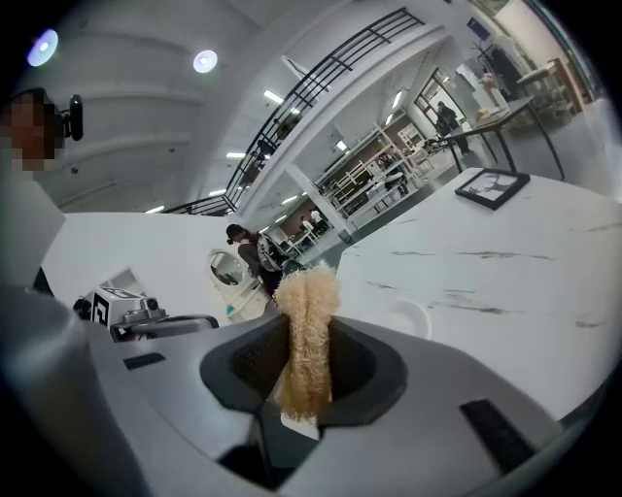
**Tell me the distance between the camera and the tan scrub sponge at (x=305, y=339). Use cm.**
Approx. 8.5 centimeters

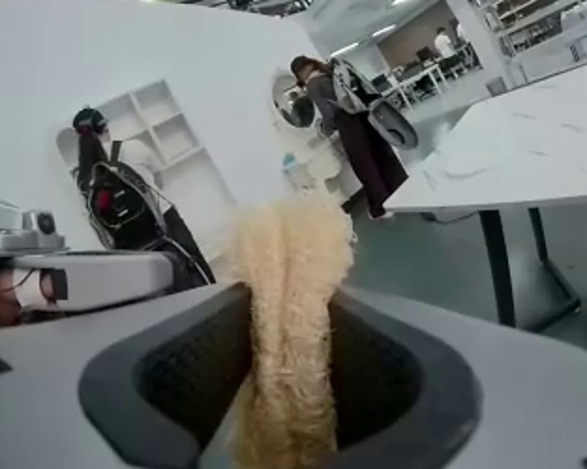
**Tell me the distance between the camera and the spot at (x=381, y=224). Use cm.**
Approx. 245.6 centimeters

